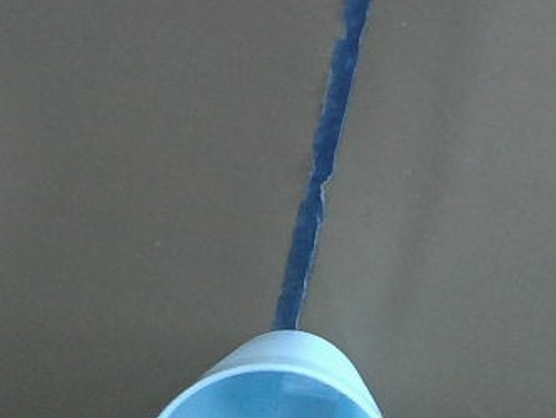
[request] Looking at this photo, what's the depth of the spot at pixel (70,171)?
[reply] 29.8 cm
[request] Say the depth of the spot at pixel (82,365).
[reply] 30.4 cm
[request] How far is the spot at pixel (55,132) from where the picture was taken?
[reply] 29.7 cm
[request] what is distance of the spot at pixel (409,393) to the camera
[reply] 29.4 cm
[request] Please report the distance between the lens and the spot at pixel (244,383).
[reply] 29.0 cm
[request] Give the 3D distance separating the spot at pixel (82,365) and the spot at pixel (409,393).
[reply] 12.5 cm
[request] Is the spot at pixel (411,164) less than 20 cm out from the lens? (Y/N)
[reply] N
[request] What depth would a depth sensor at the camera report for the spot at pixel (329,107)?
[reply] 28.7 cm
